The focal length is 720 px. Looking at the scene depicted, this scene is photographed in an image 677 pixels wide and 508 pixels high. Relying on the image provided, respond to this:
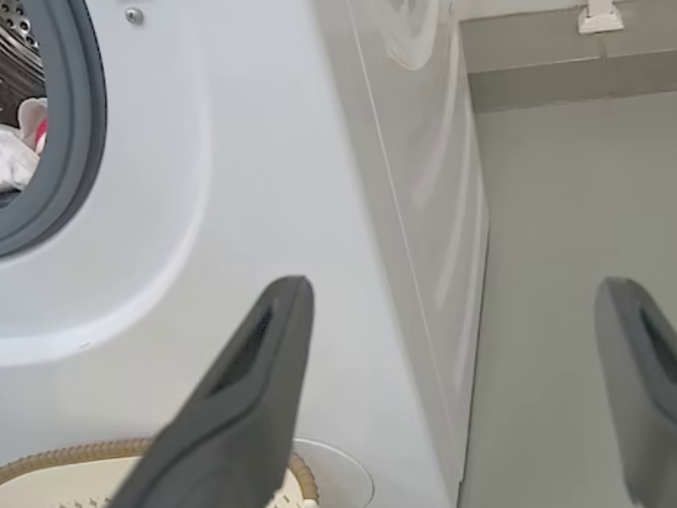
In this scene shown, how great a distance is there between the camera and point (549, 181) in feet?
2.983

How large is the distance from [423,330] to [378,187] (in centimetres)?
13.2

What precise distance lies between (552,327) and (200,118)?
1.508 feet

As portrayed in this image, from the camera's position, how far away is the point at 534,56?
1.051m

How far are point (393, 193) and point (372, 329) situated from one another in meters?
0.085

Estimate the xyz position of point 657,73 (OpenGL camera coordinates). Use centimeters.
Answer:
(46.7, 26.4, -98.9)

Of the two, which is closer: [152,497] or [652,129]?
[152,497]

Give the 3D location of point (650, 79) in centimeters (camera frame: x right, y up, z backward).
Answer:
(45.9, 25.7, -99.7)

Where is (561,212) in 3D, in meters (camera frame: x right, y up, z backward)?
(0.271, 0.050, -0.853)

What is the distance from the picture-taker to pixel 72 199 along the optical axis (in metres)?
0.461

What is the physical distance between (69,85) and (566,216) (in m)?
0.613

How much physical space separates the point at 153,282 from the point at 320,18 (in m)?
0.218

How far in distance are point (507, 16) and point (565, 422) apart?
0.778m

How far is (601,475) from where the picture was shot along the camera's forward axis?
1.897 ft

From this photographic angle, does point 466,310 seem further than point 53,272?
Yes

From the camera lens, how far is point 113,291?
19.73 inches

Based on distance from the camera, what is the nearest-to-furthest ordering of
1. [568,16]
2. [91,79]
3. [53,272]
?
[91,79]
[53,272]
[568,16]

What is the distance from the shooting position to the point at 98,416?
56.7cm

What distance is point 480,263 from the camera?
2.535ft

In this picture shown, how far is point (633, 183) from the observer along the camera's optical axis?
858mm

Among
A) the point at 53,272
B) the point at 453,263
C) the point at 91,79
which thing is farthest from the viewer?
the point at 453,263

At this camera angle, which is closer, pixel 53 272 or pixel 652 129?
pixel 53 272

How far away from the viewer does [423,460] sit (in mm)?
525
